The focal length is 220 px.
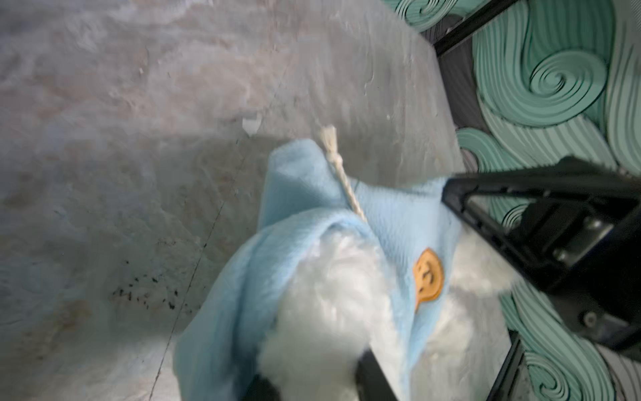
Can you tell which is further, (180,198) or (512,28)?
(512,28)

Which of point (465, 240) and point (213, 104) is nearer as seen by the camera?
point (465, 240)

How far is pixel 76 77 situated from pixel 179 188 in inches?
3.13

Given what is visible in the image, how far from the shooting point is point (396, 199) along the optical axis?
13.7cm

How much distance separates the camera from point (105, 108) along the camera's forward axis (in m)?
0.138

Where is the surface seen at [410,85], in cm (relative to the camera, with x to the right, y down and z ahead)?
(19.0, -22.4, 44.7)

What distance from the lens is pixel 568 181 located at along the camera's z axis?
0.382 feet

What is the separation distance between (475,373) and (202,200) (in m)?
0.483

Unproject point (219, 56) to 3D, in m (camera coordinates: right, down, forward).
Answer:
(-0.083, -0.120, 0.194)

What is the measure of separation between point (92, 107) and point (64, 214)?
0.201 ft

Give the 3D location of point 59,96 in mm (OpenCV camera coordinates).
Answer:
(-144, -58, 126)

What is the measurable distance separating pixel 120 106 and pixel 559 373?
871mm

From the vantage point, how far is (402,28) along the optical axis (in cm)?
48.8

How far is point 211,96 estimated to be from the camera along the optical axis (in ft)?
0.596

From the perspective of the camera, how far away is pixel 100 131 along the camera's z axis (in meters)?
0.134

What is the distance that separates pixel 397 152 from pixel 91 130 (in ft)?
1.137

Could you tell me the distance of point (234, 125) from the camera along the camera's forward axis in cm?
18.9

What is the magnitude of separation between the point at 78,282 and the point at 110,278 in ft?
0.040

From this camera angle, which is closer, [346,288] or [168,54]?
[346,288]

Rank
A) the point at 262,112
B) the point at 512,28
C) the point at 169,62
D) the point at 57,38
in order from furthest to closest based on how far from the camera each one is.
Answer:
the point at 512,28, the point at 262,112, the point at 169,62, the point at 57,38

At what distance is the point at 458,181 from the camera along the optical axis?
14.2 centimetres

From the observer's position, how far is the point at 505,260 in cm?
14.2

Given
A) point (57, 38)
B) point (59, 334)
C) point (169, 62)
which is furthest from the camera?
point (169, 62)
